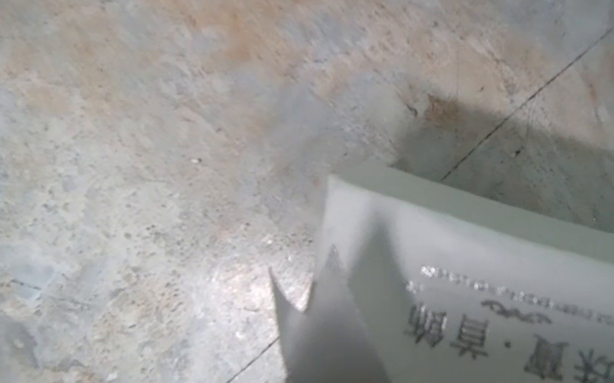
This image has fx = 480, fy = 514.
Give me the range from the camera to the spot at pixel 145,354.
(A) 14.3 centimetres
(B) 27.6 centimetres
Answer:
(A) 14.3 centimetres
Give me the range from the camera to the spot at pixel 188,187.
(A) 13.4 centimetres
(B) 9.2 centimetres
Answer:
(A) 13.4 centimetres
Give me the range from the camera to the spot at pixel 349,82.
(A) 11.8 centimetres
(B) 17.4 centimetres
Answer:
(A) 11.8 centimetres
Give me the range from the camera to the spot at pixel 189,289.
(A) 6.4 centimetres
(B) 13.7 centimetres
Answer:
(B) 13.7 centimetres
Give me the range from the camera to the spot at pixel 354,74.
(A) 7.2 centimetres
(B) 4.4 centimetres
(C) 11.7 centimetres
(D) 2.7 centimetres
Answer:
(C) 11.7 centimetres
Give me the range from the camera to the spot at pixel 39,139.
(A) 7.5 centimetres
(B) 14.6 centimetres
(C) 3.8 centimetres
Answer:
(B) 14.6 centimetres
